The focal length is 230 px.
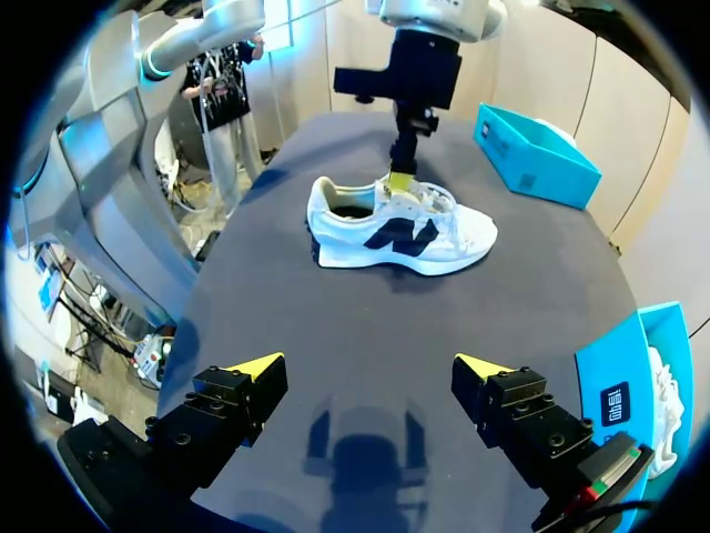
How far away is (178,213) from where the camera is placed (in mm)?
1726

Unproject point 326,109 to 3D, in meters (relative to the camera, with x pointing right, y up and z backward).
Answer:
(-0.402, 1.508, -1.742)

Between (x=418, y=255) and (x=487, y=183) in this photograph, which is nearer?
(x=418, y=255)

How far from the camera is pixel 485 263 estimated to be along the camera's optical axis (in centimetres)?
35.0

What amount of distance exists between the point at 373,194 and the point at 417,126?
0.494 feet

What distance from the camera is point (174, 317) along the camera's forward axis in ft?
1.902

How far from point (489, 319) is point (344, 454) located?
10.11 inches

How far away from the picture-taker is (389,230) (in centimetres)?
29.3

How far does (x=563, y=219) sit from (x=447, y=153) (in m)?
0.369

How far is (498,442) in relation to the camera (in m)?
0.057

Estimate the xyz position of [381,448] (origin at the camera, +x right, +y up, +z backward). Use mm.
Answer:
(12, -193, -205)

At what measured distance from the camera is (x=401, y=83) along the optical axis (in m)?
0.153

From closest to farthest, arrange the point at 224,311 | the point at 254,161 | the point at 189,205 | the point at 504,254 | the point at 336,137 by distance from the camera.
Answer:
1. the point at 224,311
2. the point at 504,254
3. the point at 336,137
4. the point at 254,161
5. the point at 189,205

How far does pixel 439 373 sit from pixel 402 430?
0.082 meters

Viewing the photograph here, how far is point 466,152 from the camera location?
0.596 m

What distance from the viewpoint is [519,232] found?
0.396 meters

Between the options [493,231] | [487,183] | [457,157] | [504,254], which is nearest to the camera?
[493,231]

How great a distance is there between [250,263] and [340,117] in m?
0.768

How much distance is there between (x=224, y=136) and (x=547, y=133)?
65.61 inches

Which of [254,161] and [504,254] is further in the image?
[254,161]

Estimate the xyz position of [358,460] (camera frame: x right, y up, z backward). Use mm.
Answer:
(-13, -206, -196)

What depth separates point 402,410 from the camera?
0.231 metres
